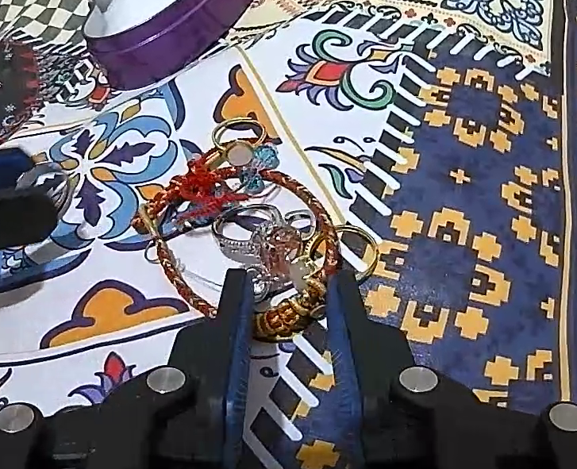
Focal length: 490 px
**Question:** depth from camera for pixel (380, 146)
**Answer:** It's 160 millimeters away.

**Question:** Pixel (375, 236) nearer to the lens than pixel (226, 317)? Write 1 for yes and 0 for no.
**Answer:** 0

**Question:** What depth would a depth sensor at the camera report for pixel (159, 302)?
**Answer:** That's 135 millimeters.

